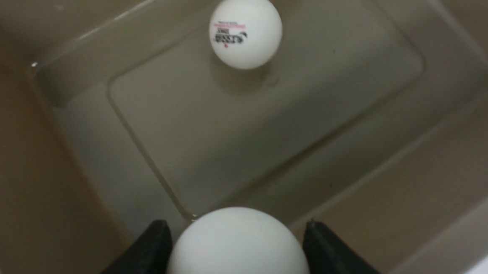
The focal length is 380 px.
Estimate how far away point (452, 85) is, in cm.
23.8
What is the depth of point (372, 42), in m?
0.245
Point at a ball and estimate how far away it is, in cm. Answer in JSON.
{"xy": [238, 262], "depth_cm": 9.5}
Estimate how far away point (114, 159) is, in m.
0.217
